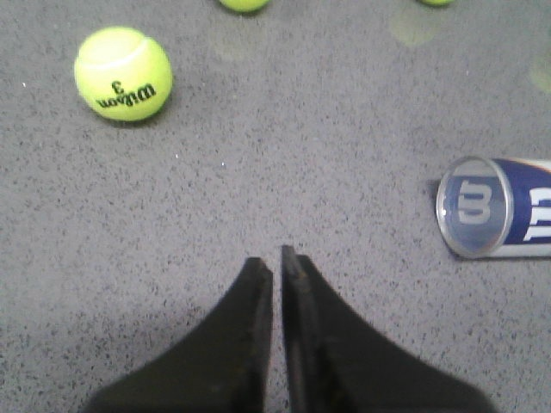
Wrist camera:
distance camera to the point at [176, 116] (centimeters) = 34.9
proximity winner the point at [124, 373] vs the point at [234, 203] = point at [124, 373]
3D distance between the point at [315, 346] and the point at [124, 373] (centimeters) = 20.3
straight-line distance the point at [480, 310] to the point at [114, 63] (centimeters) = 31.0
viewer distance to the point at [297, 89] (centimeters) = 39.4
estimated depth of the point at [315, 346] (centimeters) = 7.7
depth at the point at [114, 63] (centimeters) = 28.8
